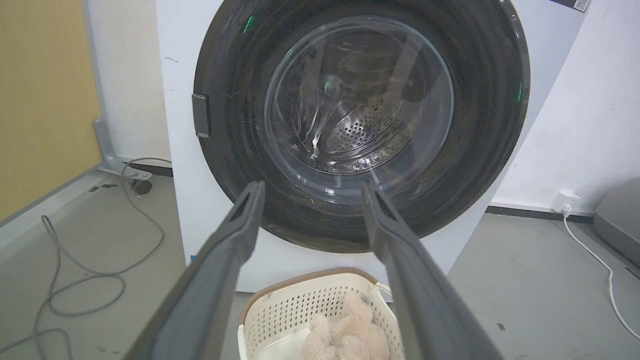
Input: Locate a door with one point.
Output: column 360, row 110
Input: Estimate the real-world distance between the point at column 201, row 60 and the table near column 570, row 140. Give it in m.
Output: not in frame
